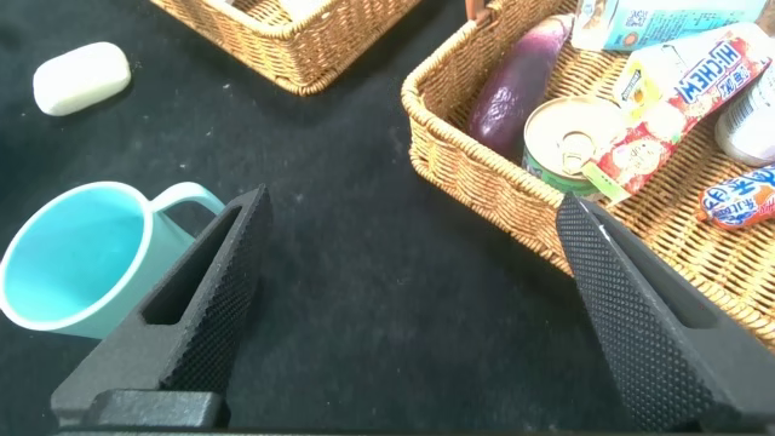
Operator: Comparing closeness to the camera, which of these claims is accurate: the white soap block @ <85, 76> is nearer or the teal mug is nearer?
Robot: the teal mug is nearer
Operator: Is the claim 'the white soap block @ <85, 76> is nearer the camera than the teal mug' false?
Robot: yes
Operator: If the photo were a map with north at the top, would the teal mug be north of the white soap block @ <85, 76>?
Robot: no
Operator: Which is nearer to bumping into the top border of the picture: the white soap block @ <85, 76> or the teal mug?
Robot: the white soap block
